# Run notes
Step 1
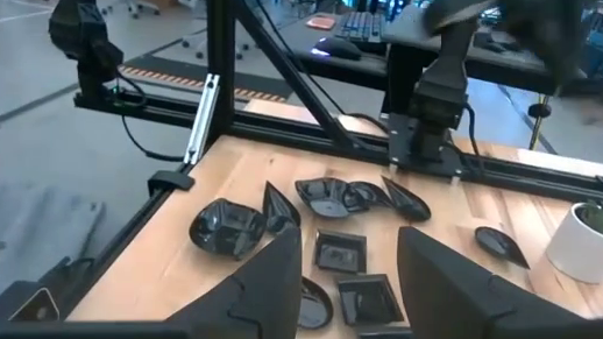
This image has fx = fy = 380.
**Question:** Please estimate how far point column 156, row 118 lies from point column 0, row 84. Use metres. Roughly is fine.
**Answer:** 2.7 m

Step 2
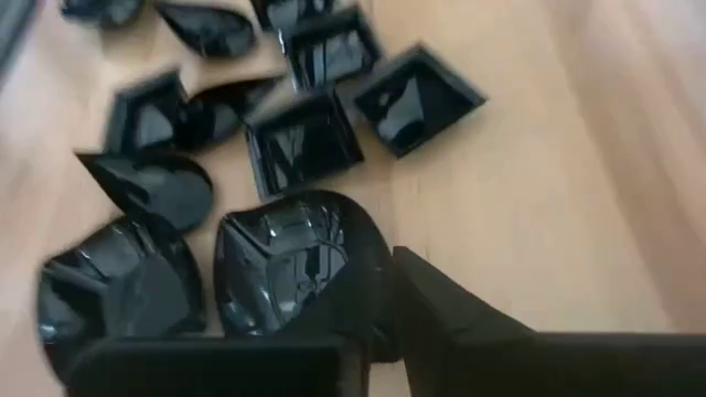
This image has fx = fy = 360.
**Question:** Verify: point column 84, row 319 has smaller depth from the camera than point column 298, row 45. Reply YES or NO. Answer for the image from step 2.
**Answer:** YES

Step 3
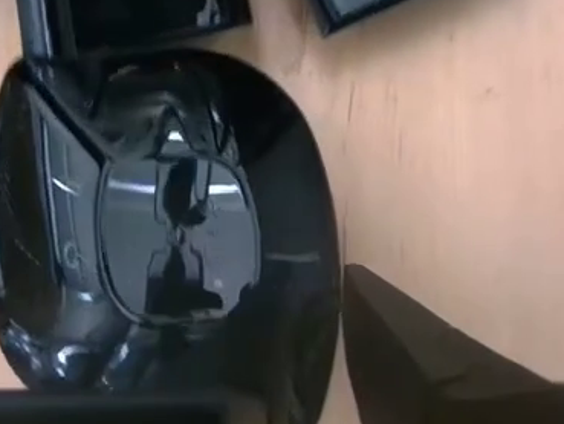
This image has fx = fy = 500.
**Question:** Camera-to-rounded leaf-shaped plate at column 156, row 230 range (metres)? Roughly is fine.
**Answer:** 0.1 m

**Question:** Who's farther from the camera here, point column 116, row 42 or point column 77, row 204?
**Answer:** point column 116, row 42

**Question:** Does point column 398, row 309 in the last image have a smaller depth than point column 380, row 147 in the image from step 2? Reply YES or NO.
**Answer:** YES

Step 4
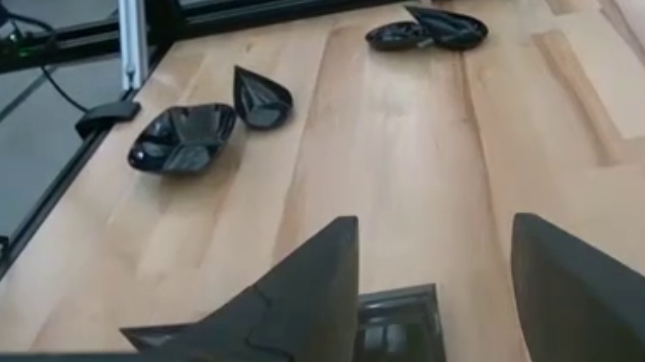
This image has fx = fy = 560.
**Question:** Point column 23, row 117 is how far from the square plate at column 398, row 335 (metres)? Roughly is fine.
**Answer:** 2.8 m

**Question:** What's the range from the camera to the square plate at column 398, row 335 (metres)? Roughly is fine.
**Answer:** 0.3 m

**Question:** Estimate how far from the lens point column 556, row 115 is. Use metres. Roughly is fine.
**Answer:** 0.4 m

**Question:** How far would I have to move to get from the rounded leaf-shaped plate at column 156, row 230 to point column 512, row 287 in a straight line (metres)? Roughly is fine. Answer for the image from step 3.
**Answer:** 0.1 m

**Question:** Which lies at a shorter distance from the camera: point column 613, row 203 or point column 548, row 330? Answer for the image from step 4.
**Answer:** point column 548, row 330

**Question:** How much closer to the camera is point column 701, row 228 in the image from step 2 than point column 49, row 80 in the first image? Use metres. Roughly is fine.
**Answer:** 2.7 m

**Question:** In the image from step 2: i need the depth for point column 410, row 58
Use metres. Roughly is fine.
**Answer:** 0.2 m

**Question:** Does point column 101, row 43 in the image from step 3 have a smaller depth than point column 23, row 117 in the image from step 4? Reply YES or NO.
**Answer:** YES

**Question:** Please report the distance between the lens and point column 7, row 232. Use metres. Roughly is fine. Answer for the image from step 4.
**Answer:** 0.4 m

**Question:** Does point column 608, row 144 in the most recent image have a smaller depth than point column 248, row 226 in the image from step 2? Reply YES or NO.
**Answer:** NO

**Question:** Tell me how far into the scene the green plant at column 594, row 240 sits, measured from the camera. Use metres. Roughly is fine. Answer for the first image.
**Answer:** 0.4 m

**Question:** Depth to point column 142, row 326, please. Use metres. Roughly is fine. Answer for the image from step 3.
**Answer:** 0.1 m

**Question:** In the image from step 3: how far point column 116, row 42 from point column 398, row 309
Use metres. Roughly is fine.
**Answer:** 0.1 m

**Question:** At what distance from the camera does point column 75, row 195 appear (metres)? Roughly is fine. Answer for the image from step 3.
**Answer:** 0.1 m

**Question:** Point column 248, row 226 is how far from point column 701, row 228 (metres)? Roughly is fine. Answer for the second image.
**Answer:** 0.2 m

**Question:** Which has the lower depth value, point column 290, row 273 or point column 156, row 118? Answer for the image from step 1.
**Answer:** point column 290, row 273

